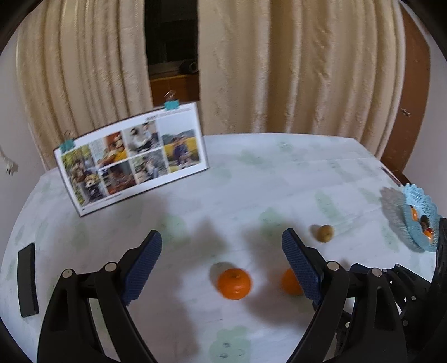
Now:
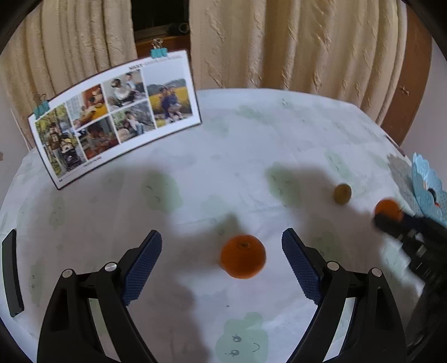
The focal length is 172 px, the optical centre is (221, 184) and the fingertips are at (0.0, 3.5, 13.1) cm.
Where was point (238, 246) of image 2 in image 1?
[231, 275]
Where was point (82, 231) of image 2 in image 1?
[104, 254]
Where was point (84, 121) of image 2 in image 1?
[106, 162]
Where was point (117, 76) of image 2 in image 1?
[135, 126]
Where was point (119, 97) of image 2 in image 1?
[137, 144]
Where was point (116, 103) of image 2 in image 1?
[135, 149]
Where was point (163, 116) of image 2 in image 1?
[176, 162]
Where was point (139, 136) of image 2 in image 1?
[154, 179]
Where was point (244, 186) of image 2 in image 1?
[239, 227]
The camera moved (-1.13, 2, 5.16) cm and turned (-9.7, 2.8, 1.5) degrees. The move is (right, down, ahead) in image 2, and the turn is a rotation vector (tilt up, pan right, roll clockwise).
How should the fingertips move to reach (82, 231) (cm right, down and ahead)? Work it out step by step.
In image 1: (104, 254)
Lens distortion: too large to triangulate
Depth ~ 16.0 cm
Right of the camera ~ -17.8 cm
Down from the camera ~ 6.0 cm
Offset = (right, down, depth) - fingertips = (-17.8, 6.0, 16.0) - (0.0, 3.5, 13.1) = (-17.8, 2.5, 2.9) cm
If I closed now, would that point be between the fingertips? no
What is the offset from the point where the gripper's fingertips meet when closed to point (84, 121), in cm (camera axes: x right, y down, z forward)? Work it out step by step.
In image 1: (106, 162)
Lens distortion: too large to triangulate
Depth ~ 18.7 cm
Right of the camera ~ -21.1 cm
Down from the camera ~ -9.6 cm
Offset = (right, down, depth) - fingertips = (-21.1, -9.6, 18.7) - (0.0, 3.5, 13.1) = (-21.1, -13.1, 5.6) cm
If I closed now, would that point be between the fingertips? no
